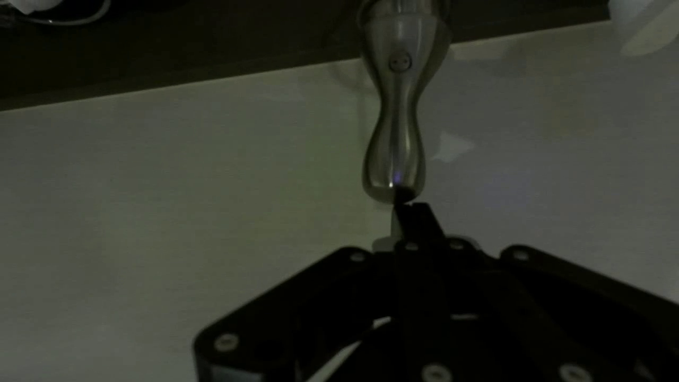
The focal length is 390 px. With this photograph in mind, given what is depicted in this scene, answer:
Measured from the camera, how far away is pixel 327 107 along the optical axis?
12.68 inches

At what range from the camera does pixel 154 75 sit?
353 mm

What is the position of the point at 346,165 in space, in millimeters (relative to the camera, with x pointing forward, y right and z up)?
(310, 3, 21)

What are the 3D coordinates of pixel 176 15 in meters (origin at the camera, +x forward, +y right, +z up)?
(0.347, -0.148, 0.157)

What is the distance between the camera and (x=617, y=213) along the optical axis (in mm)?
265

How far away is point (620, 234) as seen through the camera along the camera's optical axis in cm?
26.2

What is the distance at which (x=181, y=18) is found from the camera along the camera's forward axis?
13.62 inches

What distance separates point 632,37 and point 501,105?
0.106 m

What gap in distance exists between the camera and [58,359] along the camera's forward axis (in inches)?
12.85

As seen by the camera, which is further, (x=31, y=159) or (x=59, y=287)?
(x=31, y=159)

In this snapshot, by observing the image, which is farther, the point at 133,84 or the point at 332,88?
the point at 133,84

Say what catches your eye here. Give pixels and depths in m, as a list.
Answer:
- lever (395, 148): 0.167 m
- wall (186, 213): 0.330 m

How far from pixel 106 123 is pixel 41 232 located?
0.115 m

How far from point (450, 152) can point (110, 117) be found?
310 mm

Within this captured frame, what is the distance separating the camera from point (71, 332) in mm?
329

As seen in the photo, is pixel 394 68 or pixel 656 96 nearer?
pixel 394 68

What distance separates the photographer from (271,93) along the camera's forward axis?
1.099 ft

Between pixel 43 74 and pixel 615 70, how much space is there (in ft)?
1.624
